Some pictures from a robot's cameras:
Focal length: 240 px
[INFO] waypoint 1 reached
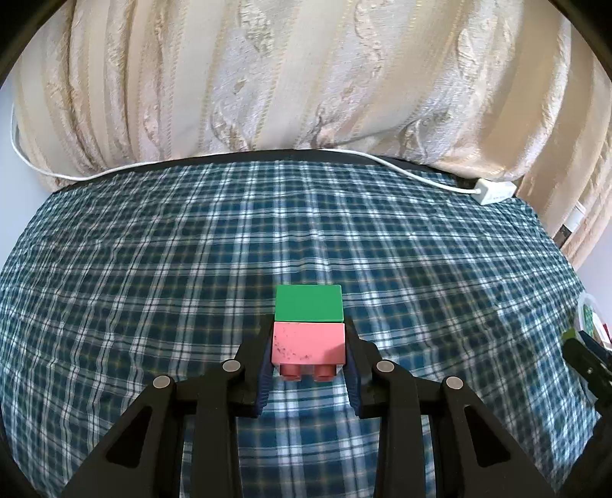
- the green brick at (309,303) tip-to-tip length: 0.031 m
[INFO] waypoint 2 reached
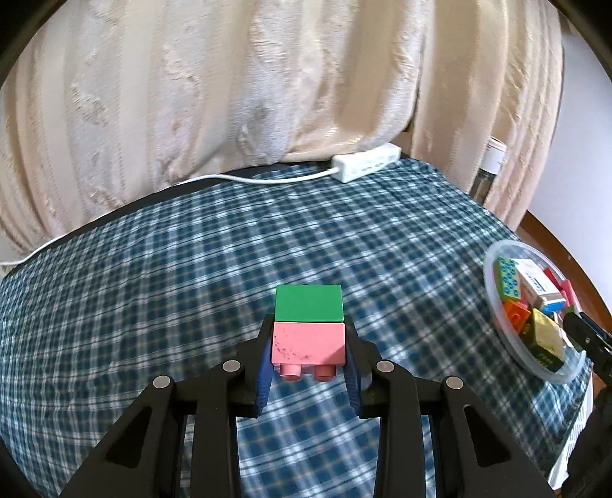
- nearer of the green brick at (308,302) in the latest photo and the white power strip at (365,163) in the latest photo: the green brick
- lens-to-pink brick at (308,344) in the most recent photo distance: 0.096 m
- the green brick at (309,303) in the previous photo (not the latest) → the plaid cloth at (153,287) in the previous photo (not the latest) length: 0.157 m
